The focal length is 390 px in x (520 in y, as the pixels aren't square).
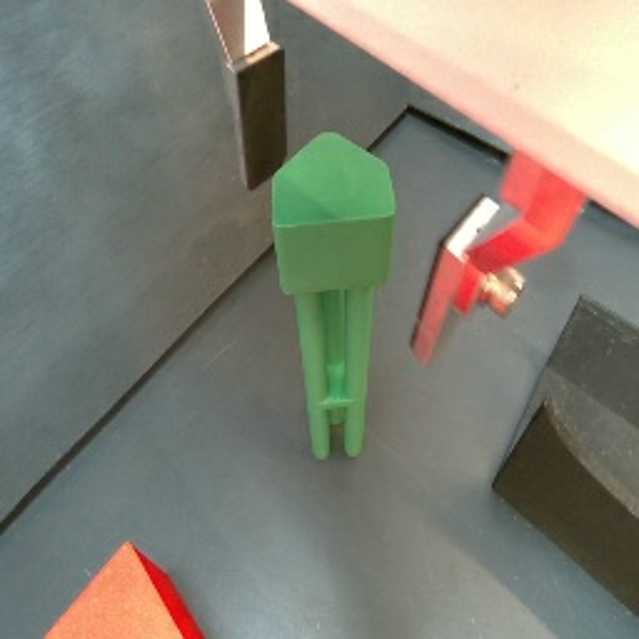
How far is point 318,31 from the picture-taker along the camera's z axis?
346 millimetres

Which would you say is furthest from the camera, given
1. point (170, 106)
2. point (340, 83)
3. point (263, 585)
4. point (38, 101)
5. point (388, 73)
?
point (388, 73)

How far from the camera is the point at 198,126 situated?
0.958ft

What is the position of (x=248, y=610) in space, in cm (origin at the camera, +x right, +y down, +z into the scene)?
(-3.4, 11.5, 20.7)

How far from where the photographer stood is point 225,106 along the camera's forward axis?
303 mm

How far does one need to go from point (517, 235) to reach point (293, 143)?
0.880ft

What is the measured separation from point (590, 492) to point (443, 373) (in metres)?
0.10

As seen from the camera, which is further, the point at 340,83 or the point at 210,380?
the point at 340,83

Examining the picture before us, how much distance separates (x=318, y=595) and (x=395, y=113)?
341 mm

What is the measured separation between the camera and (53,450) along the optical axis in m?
0.24

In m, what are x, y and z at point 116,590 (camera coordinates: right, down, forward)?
(-0.086, 0.088, 0.170)

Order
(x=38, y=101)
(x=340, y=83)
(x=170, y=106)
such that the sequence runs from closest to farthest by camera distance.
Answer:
1. (x=38, y=101)
2. (x=170, y=106)
3. (x=340, y=83)

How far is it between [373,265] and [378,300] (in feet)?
0.53

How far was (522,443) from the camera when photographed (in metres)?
0.19

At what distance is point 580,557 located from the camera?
0.665 ft

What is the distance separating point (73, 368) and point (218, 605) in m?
0.14

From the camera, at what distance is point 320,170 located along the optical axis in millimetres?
147

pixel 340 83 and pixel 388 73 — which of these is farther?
pixel 388 73

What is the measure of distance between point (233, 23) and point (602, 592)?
0.26m

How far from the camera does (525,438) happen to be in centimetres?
18.7

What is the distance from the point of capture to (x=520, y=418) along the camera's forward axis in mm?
248

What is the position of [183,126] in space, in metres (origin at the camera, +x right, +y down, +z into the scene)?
(-0.095, -0.109, 0.287)

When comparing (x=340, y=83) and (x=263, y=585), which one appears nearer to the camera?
(x=263, y=585)
